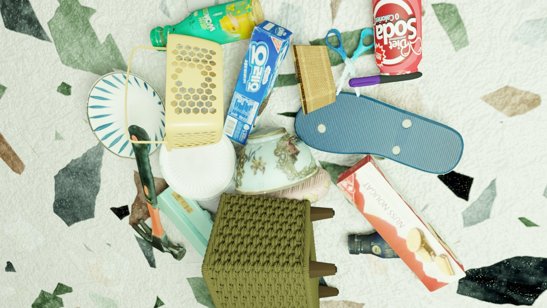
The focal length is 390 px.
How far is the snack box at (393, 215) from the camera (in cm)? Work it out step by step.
Endpoints: (350, 167), (450, 283)
True size ~ 27.2 cm
Size in pixels = sqrt((450 - 350)**2 + (283 - 167)**2) = 153 px
Distance from the camera = focal length * true size / size in pixels = 390 * 27.2 / 153 = 69.3 cm
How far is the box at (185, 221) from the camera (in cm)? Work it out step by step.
Endpoints: (159, 194), (206, 247)
True size ~ 15.4 cm
Size in pixels = sqrt((206 - 159)**2 + (247 - 194)**2) = 71 px
Distance from the camera = focal length * true size / size in pixels = 390 * 15.4 / 71 = 84.6 cm
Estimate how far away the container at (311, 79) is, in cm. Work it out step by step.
Endpoints: (307, 45), (320, 108)
True size ~ 11.2 cm
Size in pixels = sqrt((320 - 307)**2 + (108 - 45)**2) = 64 px
Distance from the camera = focal length * true size / size in pixels = 390 * 11.2 / 64 = 68.2 cm
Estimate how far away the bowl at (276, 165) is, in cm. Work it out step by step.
Endpoints: (235, 168), (318, 168)
True size ~ 15.2 cm
Size in pixels = 318 - 235 = 83 px
Distance from the camera = focal length * true size / size in pixels = 390 * 15.2 / 83 = 71.4 cm
